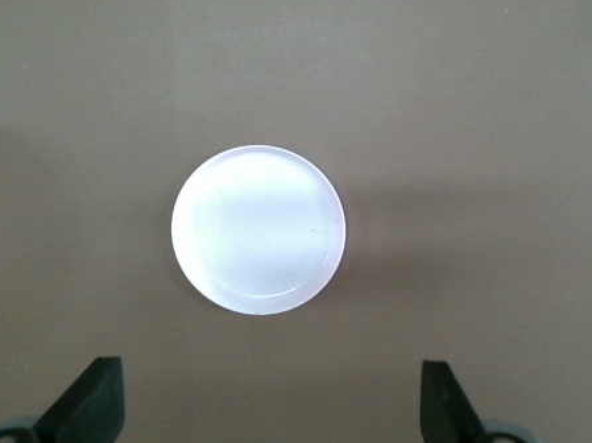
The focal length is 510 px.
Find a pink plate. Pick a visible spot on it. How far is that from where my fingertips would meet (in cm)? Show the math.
Where the fingertips would meet: pixel (276, 372), depth: about 16.4 cm
Pink plate: pixel (257, 230), depth: about 55.7 cm
Forward = object depth - fingertip depth = 55.7 - 16.4 = 39.3 cm
Right of the fingertips: about -4.7 cm
Down from the fingertips: about -1.3 cm
Distance = sqrt(forward^2 + right^2 + down^2) = sqrt(39.3^2 + (-4.7)^2 + (-1.3)^2) = 39.6 cm
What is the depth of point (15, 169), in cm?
55.1
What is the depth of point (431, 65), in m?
0.54
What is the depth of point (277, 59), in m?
0.54
